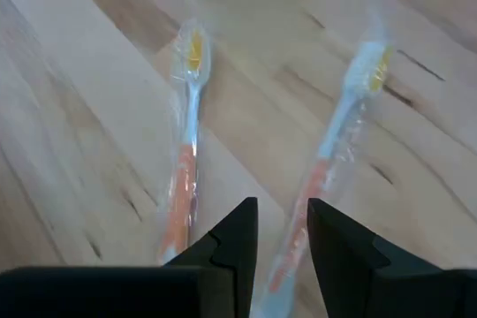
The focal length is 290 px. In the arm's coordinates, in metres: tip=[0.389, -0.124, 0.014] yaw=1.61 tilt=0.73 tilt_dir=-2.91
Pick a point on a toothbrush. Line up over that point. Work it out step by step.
Toothbrush: at (191, 34)
Going straight down, the gripper lands at: (286, 218)
Error right in the picture ≈ -0.052 m
Error up in the picture ≈ 0.109 m
Picture right, in the arm's axes = (cos(yaw), sin(yaw)) = (cos(1.61), sin(1.61)) = (-0.039, 0.999)
Picture up, in the arm's axes = (-sin(yaw), cos(yaw)) = (-0.999, -0.039)
Move = error right * picture right + error up * picture up = -0.052 * (-0.039, 0.999) + 0.109 * (-0.999, -0.039) = (-0.107, -0.056) m
New position = tip + move = (0.389, -0.124) + (-0.107, -0.056) = (0.282, -0.180) m
Distance to move = sqrt((-0.107)^2 + (-0.056)^2) = 0.121 m
Lined up before moving (within 0.02 m)? 0.121 >= 0.02, so no
